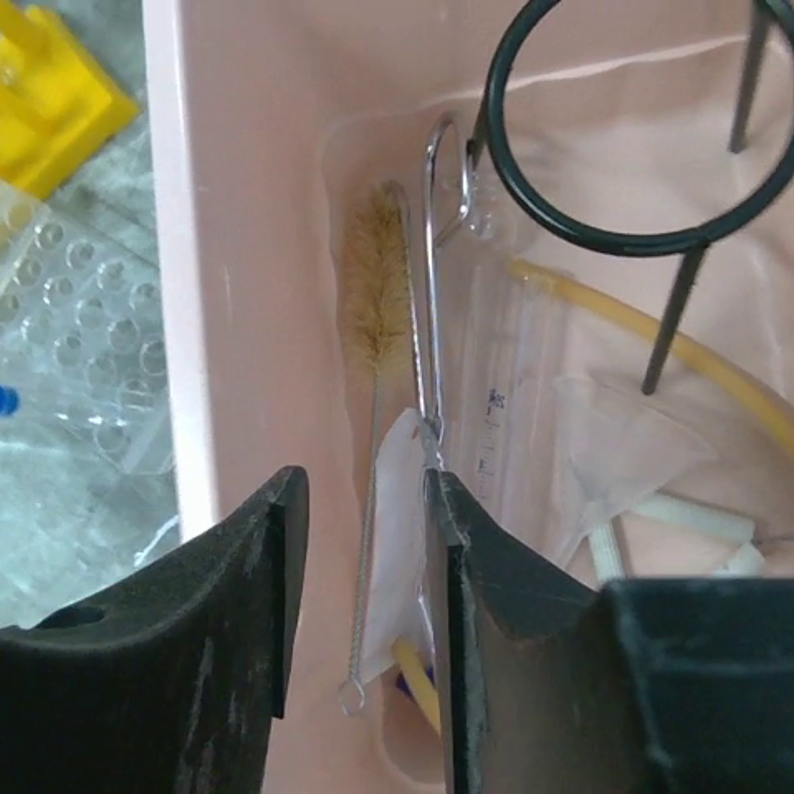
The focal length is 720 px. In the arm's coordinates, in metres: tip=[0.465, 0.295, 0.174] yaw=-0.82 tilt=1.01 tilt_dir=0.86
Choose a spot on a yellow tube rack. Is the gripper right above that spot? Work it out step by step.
Yellow tube rack: pixel (33, 106)
Where the gripper would land: (451, 486)
Error right in the picture ≈ -0.201 m
Error up in the picture ≈ 0.185 m
Picture right, in the arm's axes = (cos(yaw), sin(yaw)) = (cos(-0.82), sin(-0.82)) = (0.682, -0.731)
Picture up, in the arm's axes = (-sin(yaw), cos(yaw)) = (0.731, 0.682)
Move = error right × picture right + error up × picture up = -0.201 × (0.682, -0.731) + 0.185 × (0.731, 0.682) = (-0.002, 0.273) m
Target = tip + move = (0.465, 0.295) + (-0.002, 0.273) = (0.463, 0.568) m
Distance to move = √((-0.002)² + 0.273²) = 0.273 m
Lined up (within 0.02 m)? 0.273 ≥ 0.02, so no
